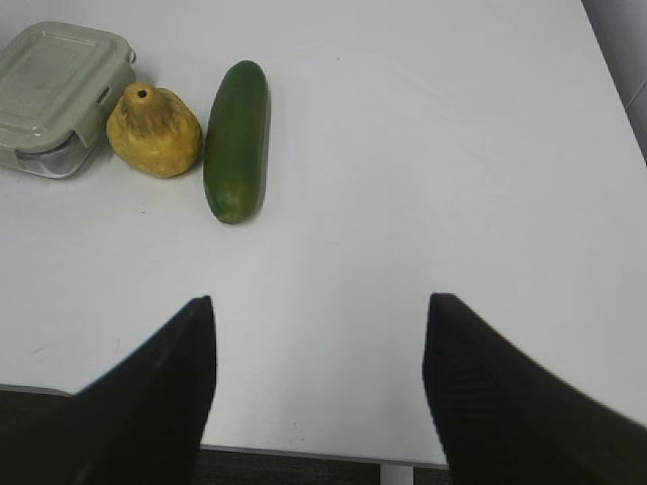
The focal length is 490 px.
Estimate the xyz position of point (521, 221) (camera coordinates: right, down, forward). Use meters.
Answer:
(0.165, -0.002, 0.420)

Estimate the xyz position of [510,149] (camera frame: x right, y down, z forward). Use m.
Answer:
(0.172, -0.070, 0.466)

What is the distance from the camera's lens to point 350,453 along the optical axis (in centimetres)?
31.4

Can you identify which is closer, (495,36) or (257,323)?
(257,323)

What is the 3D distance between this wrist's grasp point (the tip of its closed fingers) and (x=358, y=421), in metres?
0.229

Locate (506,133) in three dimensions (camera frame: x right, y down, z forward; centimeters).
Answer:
(17.4, -8.7, 47.8)

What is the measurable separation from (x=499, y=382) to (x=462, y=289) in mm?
312

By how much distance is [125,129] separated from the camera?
382mm

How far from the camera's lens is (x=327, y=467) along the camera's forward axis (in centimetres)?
31.8

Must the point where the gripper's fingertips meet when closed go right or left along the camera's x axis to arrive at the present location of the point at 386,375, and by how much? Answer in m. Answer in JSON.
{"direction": "right", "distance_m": 0.043}

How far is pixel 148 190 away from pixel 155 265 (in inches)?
2.91

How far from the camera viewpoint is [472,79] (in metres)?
0.520

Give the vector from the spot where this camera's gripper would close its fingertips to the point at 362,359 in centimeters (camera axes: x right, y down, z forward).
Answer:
(2.7, 6.9, 22.6)

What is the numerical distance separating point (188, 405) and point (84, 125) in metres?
0.352

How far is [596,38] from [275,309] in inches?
21.03

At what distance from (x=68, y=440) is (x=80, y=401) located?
0.037 feet

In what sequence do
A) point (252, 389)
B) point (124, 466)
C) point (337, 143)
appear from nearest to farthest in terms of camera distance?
point (124, 466) < point (252, 389) < point (337, 143)

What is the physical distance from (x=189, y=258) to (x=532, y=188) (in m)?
0.299

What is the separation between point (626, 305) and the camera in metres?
0.381

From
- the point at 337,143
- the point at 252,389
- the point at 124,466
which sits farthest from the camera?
the point at 337,143

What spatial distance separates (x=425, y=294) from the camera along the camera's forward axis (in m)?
0.378

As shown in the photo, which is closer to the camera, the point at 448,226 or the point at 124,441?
the point at 124,441

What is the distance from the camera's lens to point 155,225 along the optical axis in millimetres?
400

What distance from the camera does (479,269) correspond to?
0.392 m

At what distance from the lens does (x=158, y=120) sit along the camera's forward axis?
0.373 m

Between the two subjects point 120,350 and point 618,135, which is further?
point 618,135

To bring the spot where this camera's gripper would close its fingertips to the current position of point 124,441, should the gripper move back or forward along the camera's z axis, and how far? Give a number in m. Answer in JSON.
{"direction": "back", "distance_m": 0.055}
